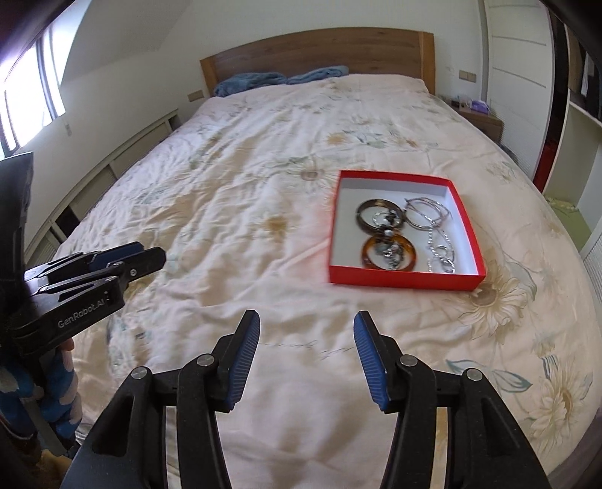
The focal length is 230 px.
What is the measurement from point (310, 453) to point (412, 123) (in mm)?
871

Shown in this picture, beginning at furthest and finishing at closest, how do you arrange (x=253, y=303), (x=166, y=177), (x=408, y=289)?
(x=166, y=177) → (x=253, y=303) → (x=408, y=289)

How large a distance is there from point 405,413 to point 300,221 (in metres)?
0.344

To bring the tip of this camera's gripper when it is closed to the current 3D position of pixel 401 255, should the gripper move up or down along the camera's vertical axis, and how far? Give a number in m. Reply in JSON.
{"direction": "up", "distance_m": 0.038}

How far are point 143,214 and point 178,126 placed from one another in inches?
78.67

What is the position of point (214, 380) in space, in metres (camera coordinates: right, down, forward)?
(-0.032, 0.043, 0.067)

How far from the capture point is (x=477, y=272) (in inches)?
9.61

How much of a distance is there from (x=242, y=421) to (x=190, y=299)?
184 millimetres

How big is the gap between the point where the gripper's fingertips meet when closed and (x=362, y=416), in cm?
12.8

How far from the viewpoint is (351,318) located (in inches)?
9.85

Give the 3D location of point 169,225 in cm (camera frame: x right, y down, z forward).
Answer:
(-29.0, -6.6, 42.8)

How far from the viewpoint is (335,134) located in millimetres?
597

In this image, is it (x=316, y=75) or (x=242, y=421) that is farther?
(x=316, y=75)

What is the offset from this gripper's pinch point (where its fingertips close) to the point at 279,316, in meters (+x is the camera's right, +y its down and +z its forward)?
(-0.034, 0.035, 0.139)

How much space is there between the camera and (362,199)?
0.381 meters

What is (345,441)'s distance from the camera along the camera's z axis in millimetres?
161

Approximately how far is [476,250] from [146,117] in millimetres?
2302

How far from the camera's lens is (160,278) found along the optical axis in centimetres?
33.9

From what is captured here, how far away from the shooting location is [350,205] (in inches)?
14.80

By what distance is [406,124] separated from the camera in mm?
629

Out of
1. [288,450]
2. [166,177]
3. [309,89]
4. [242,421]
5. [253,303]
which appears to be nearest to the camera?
[288,450]

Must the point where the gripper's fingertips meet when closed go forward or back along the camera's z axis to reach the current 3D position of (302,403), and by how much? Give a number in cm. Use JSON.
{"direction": "forward", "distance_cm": 6.3}

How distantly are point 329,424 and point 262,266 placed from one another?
0.229 m

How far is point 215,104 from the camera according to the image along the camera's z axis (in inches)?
48.62

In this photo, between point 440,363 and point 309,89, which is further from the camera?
point 309,89

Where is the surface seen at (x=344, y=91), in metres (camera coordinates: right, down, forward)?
(0.208, -0.906, 1.026)

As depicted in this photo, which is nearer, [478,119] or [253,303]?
[253,303]
